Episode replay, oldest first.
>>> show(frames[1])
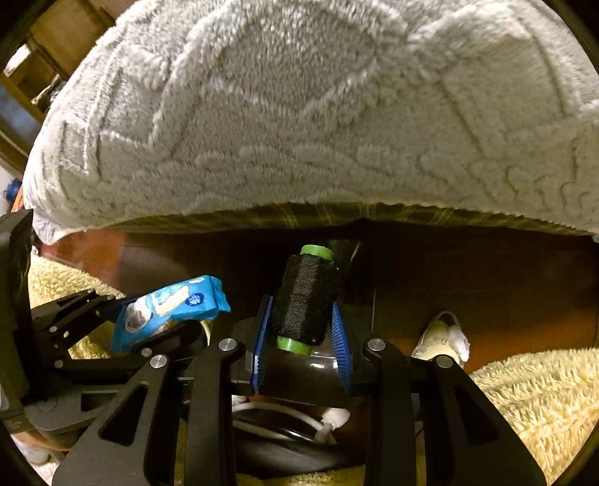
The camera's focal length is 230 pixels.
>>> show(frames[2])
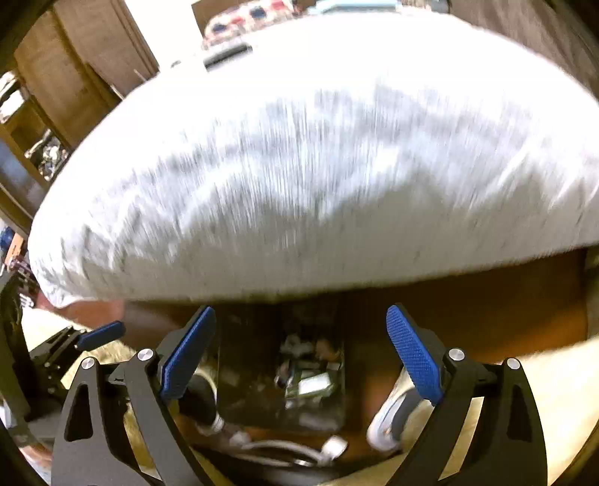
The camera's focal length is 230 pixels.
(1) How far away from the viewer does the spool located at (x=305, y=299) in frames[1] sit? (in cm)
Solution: 10.2
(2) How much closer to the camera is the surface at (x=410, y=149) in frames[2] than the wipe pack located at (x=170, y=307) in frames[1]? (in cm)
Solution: 2.9
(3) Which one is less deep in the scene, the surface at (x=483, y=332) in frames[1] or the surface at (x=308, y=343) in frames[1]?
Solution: surface at (x=308, y=343) in frames[1]
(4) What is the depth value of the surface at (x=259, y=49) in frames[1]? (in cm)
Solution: 6.3
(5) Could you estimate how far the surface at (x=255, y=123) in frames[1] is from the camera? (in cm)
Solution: 9.7
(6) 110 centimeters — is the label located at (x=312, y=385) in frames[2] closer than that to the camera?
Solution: Yes
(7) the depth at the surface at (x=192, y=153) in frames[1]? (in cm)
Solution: 11.8
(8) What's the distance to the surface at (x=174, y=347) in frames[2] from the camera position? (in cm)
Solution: 7.5
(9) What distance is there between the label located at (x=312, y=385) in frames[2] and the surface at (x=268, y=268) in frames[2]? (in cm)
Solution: 37.4
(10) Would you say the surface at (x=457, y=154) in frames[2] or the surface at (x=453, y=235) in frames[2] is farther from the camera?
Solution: surface at (x=453, y=235) in frames[2]
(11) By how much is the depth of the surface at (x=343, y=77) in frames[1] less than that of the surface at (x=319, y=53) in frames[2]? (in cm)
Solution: 6.3
